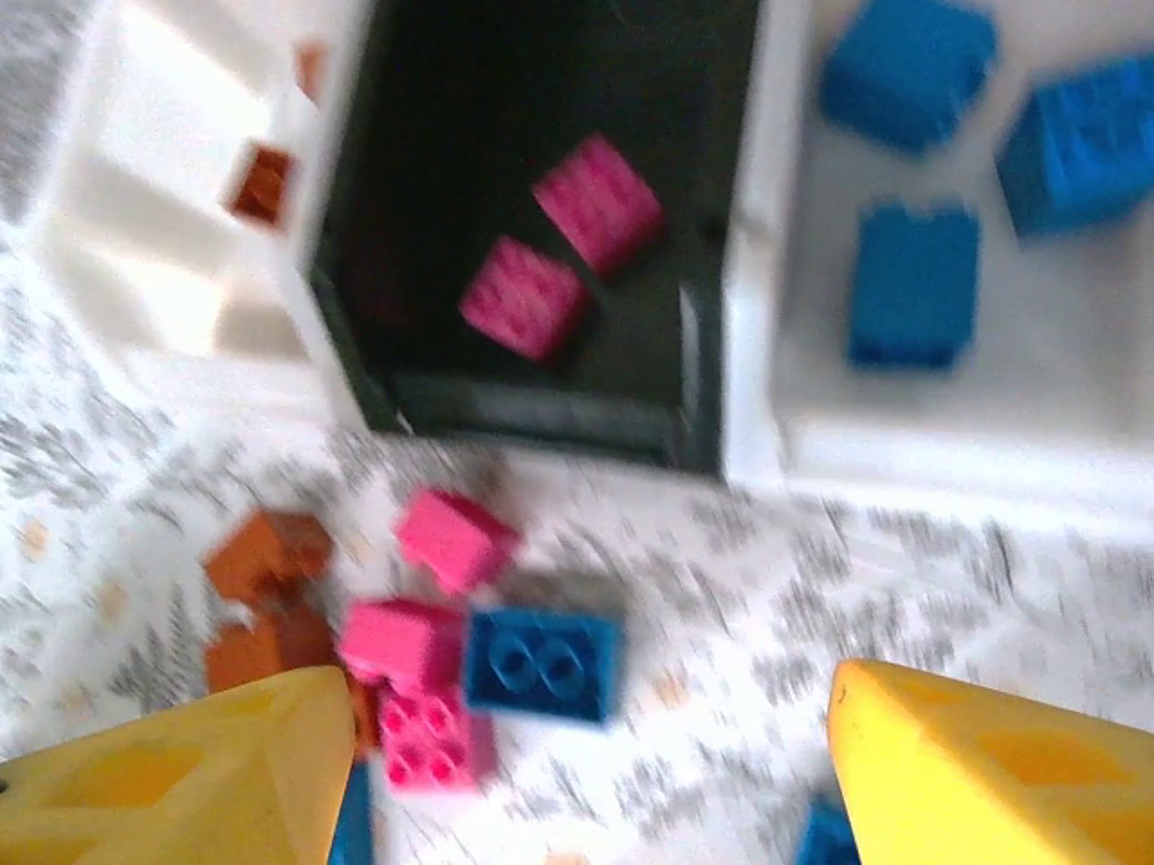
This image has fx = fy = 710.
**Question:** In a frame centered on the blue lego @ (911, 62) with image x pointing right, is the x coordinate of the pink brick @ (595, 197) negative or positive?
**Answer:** negative

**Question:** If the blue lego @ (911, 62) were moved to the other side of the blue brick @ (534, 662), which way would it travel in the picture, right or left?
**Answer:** left

